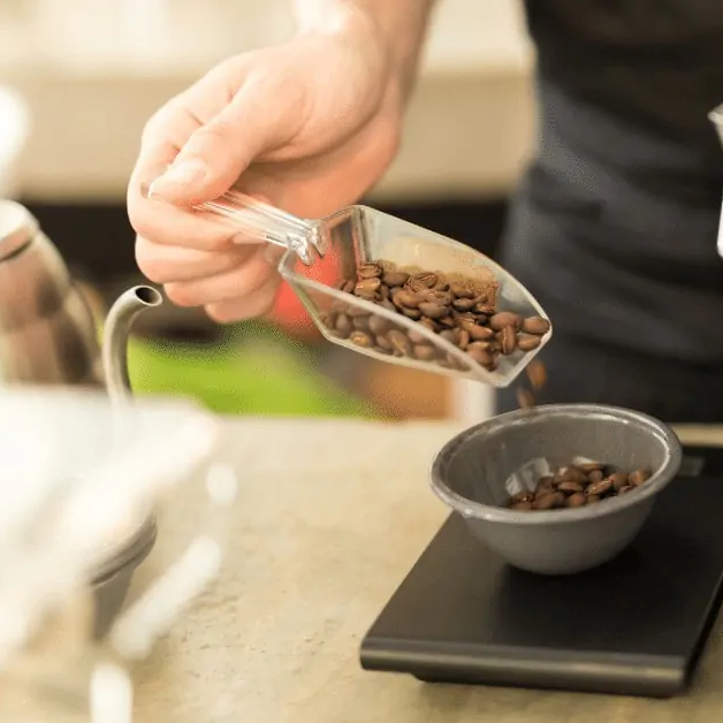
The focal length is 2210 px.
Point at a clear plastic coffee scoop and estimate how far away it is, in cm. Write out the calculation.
Location: (398, 289)
Opposite edges: (144, 190), (539, 350)
Size in the image = √((539 - 144)² + (350 - 190)²) = 426 px
Real size ≈ 16.4 cm
Distance from the camera = focal length × real size / size in the image = 2210 × 16.4 / 426 = 85.1 cm
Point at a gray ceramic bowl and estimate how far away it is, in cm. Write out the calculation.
Location: (555, 442)
Opposite edges: (439, 495), (679, 467)
Size in the image = √((679 - 439)² + (495 - 467)²) = 242 px
Real size ≈ 9.3 cm
Distance from the camera = focal length × real size / size in the image = 2210 × 9.3 / 242 = 84.9 cm
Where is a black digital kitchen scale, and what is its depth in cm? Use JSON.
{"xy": [580, 608], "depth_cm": 79.8}
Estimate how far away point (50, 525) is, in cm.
84.5
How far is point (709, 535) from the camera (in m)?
0.840
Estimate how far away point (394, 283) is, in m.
0.847
